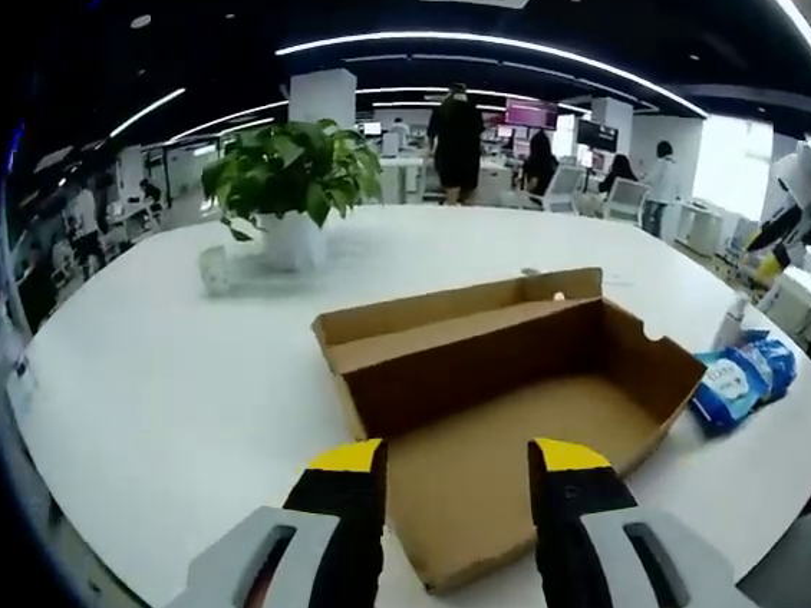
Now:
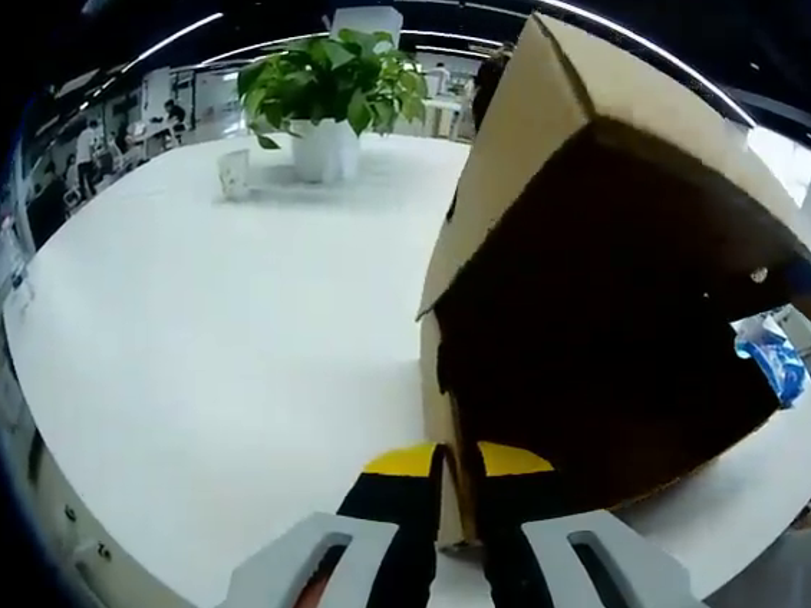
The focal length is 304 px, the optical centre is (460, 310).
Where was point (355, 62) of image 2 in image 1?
[305, 155]
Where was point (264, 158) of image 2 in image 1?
[239, 249]
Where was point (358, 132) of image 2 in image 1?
[319, 222]
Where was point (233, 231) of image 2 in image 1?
[220, 329]
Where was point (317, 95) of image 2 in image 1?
[278, 189]
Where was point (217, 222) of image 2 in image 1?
[204, 320]
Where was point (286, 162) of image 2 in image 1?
[260, 252]
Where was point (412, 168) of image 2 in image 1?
[378, 243]
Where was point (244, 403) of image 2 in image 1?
[255, 491]
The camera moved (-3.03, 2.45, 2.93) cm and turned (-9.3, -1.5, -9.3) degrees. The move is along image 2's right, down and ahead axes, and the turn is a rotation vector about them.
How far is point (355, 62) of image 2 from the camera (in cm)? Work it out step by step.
Match in image 1: (305, 155)
Lens distortion: too large to triangulate
Depth ≈ 32.5 cm
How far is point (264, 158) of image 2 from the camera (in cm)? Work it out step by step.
Match in image 1: (239, 249)
Lens distortion: too large to triangulate
Depth ≈ 60.8 cm
